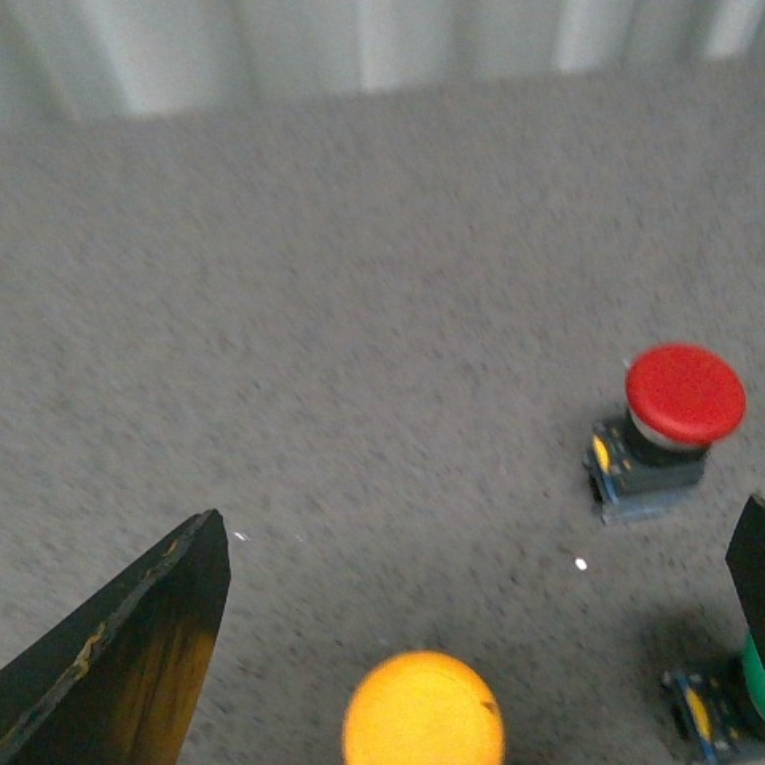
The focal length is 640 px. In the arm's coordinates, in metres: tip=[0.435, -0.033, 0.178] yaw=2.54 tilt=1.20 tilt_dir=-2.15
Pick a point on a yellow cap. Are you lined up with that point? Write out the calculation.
Yellow cap: pixel (423, 710)
Spot straight below the gripper: (459, 652)
Offset right in the picture ≈ -0.009 m
Offset up in the picture ≈ -0.013 m
Picture right, in the arm's axes = (cos(yaw), sin(yaw)) = (cos(2.54), sin(2.54)) = (-0.824, 0.566)
Picture up, in the arm's axes = (-sin(yaw), cos(yaw)) = (-0.566, -0.824)
Move = offset right × picture right + offset up × picture up = -0.009 × (-0.824, 0.566) + (-0.013) × (-0.566, -0.824) = (0.015, 0.006) m
Goal = tip + move = (0.435, -0.033) + (0.015, 0.006) = (0.450, -0.027) m
Distance to move = √(0.015² + 0.006²) = 0.016 m
Lined up (within 0.02 m)? 0.016 < 0.02, so yes
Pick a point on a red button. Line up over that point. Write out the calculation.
Red button: pixel (686, 391)
Spot straight below the gripper: (459, 652)
Offset right in the picture ≈ 0.075 m
Offset up in the picture ≈ 0.080 m
Picture right, in the arm's axes = (cos(yaw), sin(yaw)) = (cos(2.54), sin(2.54)) = (-0.824, 0.566)
Picture up, in the arm's axes = (-sin(yaw), cos(yaw)) = (-0.566, -0.824)
Move = offset right × picture right + offset up × picture up = 0.075 × (-0.824, 0.566) + 0.080 × (-0.566, -0.824) = (-0.107, -0.023) m
Goal = tip + move = (0.435, -0.033) + (-0.107, -0.023) = (0.328, -0.056) m
Distance to move = √((-0.107)² + (-0.023)²) = 0.109 m
Lined up before moving (within 0.02 m)? 0.109 ≥ 0.02, so no
